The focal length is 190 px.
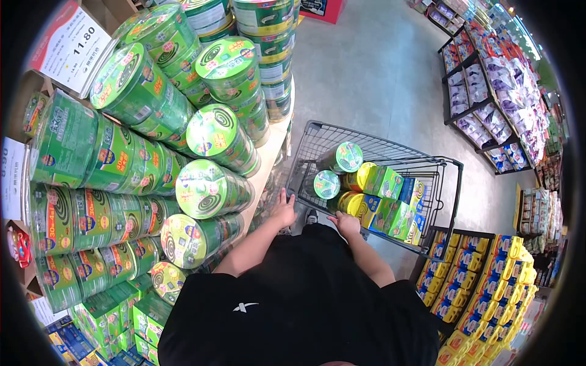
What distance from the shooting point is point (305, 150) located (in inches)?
41.15

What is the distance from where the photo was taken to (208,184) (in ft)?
1.294

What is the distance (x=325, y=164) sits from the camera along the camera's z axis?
92.3 cm

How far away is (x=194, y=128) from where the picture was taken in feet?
1.307

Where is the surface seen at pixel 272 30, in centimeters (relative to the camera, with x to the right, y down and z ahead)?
(-3.4, -33.5, 30.8)

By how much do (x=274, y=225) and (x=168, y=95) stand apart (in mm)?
450

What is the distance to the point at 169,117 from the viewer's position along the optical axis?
0.318 metres

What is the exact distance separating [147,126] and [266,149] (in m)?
0.557

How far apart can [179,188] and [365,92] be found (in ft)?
5.712

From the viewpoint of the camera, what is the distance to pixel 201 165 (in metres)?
0.396

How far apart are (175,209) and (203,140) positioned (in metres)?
0.252

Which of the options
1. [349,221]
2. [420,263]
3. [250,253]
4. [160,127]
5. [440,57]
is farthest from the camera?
[440,57]

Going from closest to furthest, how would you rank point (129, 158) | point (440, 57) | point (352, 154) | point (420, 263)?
1. point (129, 158)
2. point (352, 154)
3. point (420, 263)
4. point (440, 57)

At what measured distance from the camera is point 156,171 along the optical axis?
0.338m

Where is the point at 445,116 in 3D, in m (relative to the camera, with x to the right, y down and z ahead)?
(1.768, -0.755, 1.434)

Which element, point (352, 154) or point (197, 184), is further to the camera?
point (352, 154)

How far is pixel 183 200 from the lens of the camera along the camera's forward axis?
0.387m

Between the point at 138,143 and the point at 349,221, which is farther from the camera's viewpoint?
the point at 349,221

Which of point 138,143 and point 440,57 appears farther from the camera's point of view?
point 440,57

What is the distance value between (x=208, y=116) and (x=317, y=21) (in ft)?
6.509

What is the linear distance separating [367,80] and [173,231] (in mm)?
1929

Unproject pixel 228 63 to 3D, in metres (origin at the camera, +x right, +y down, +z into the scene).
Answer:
(-0.122, -0.247, 0.312)

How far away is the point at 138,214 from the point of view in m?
0.328
